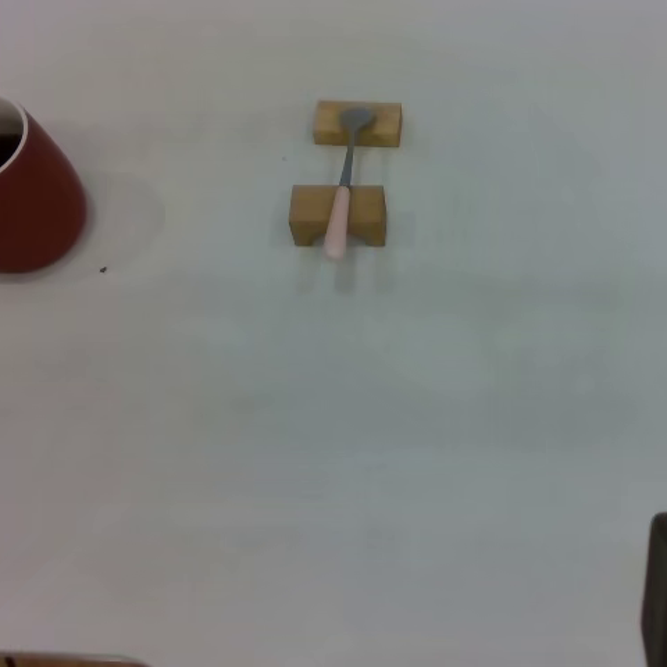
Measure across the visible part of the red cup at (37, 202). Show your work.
Actual size ≈ 9.3 cm
Edges: (37, 124), (37, 268)
Size in the image = 268 - 124 = 144 px
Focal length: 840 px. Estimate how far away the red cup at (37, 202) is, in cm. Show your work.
Distance from the camera = focal length × actual size / size in the image = 840 × 9.3 / 144 = 54.3 cm
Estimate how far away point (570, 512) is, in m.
0.487
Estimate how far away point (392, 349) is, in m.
0.538
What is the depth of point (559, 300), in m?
0.558
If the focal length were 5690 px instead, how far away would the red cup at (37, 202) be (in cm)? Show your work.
Distance from the camera = focal length × actual size / size in the image = 5690 × 9.3 / 144 = 367.5 cm
